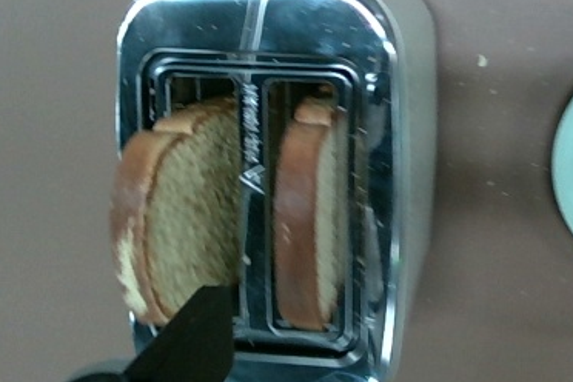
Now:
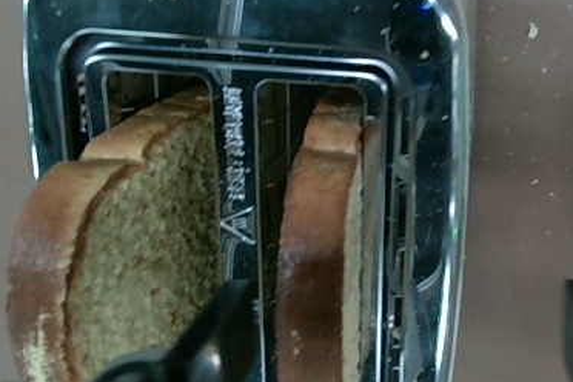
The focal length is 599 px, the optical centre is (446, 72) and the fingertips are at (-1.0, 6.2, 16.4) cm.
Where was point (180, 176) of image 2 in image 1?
[214, 149]
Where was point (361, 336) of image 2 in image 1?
[335, 260]
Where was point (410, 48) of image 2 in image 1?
[364, 57]
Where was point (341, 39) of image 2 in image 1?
[319, 50]
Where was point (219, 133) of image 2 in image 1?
[241, 115]
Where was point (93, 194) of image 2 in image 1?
[162, 148]
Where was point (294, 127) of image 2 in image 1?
[291, 114]
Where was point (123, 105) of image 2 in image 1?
[178, 102]
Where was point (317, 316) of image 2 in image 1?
[299, 228]
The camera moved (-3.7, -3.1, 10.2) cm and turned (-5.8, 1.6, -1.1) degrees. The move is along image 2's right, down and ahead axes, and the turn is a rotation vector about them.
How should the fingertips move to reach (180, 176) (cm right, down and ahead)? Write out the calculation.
Match in image 1: (214, 149)
Lens distortion: small
Without the rotation = (214, 149) rotated by (5.8, -1.6, 1.1) degrees = (196, 84)
Shift in y = 84 - 176 = -92 px
Pixels from centre = 84 - 72 = 12 px
Depth = (focal length * move down - pixels from centre * move ahead) / shift = (599 * (-3.1) - 12 * 10.2) / (-92) = (-1856.9 - 122.4) / (-92) = -1979.3 / (-92) = 21.5 cm
Right of the camera = (x - centre x) * depth / focal length = (180 - 446) * 21.5 / 599 = -9.5 cm
Down from the camera = (y - centre y) * depth / focal length = (176 - 72) * 21.5 / 599 = 3.7 cm
From the fingertips = (right, down, depth) - fingertips = (-9.5, 3.7, 21.5) - (-1.0, 6.2, 16.4) = (-8.5, -2.5, 5.1) cm
Is that point where the fingertips would close? no
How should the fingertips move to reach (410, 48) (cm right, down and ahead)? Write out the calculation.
Match in image 1: (364, 57)
Lens distortion: small
Without the rotation = (364, 57) rotated by (5.8, -1.6, 1.1) degrees = (347, -6)
Shift in x = 347 - 410 = -63 px
Pixels from centre = 347 - 446 = -99 px
Depth = (focal length * move right - pixels from centre * move ahead) / shift = (599 * (-3.7) - (-99) * 10.2) / (-63) = (-2216.3 - (-1009.8)) / (-63) = -1206.5 / (-63) = 19.2 cm
Right of the camera = (x - centre x) * depth / focal length = (410 - 446) * 19.2 / 599 = -1.2 cm
Down from the camera = (y - centre y) * depth / focal length = (48 - 72) * 19.2 / 599 = -0.8 cm
From the fingertips = (right, down, depth) - fingertips = (-1.2, -0.8, 19.2) - (-1.0, 6.2, 16.4) = (-0.2, -7.0, 2.8) cm
Is that point where the fingertips would close? no
